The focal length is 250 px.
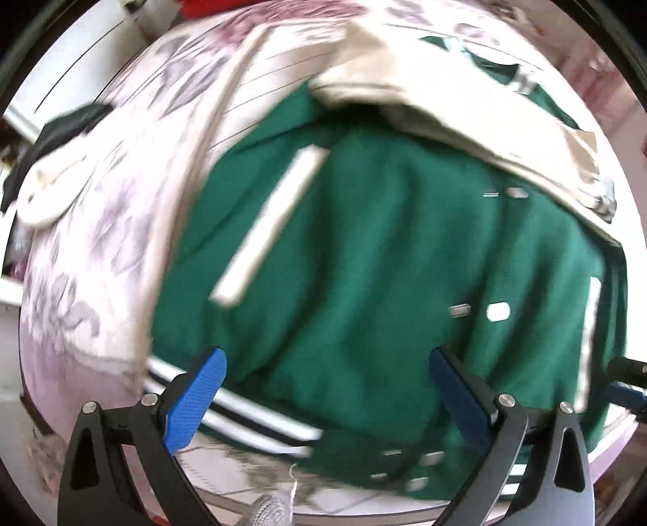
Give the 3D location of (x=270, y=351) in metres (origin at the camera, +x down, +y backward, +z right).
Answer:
(0.056, -0.170, -0.041)

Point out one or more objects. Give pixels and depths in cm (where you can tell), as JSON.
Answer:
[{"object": "cream sleeve", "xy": [465, 117], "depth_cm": 20.5}, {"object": "varsity-style jacket", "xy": [364, 263], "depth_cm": 18.0}, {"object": "floral bedcover", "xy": [104, 227]}, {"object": "cream cloth", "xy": [52, 190]}, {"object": "white pocket welt", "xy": [270, 227], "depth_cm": 19.3}]

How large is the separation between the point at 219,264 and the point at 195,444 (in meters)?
0.16

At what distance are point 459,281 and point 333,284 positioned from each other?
0.323 ft

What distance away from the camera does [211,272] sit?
0.19 m

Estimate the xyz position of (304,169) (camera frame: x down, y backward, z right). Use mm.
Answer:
(-92, -204, -19)

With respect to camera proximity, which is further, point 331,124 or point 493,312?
point 331,124

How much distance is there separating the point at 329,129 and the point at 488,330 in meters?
0.23

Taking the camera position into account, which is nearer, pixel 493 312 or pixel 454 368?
pixel 454 368

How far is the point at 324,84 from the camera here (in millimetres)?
216

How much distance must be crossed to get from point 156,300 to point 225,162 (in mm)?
147

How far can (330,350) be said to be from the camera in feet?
0.55

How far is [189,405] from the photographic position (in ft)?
0.23

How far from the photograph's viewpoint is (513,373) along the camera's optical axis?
0.469 ft

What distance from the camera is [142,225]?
0.681 ft

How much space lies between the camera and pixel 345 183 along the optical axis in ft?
0.64

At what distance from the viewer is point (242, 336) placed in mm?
174

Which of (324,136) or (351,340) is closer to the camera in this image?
(351,340)
